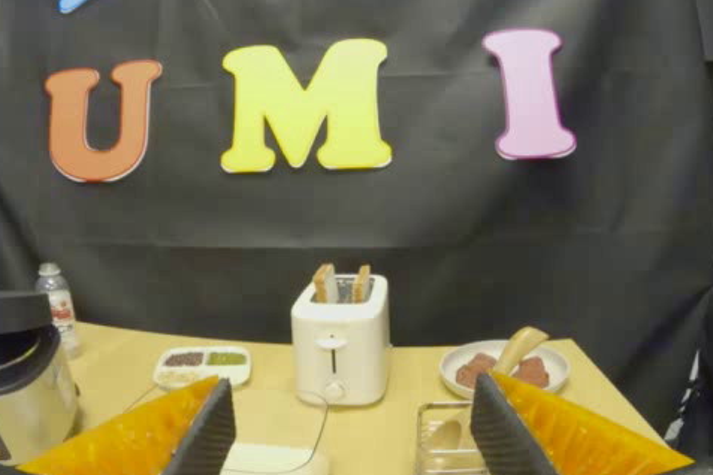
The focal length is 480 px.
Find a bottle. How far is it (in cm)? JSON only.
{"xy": [59, 303], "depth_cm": 72.2}
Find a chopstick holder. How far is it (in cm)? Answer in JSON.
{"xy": [449, 457], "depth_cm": 39.5}
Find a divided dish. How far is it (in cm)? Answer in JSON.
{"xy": [202, 366], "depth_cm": 74.6}
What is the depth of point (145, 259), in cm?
99.1
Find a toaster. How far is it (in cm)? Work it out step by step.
Pixel: (341, 339)
Edges: (292, 336), (389, 336)
Span in pixels = 389 - 292 = 97 px
Physical span: about 13.3 cm
Depth = focal length * physical span / span in pixels = 480 * 13.3 / 97 = 65.8 cm
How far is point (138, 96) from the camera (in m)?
0.99
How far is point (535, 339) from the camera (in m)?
0.44
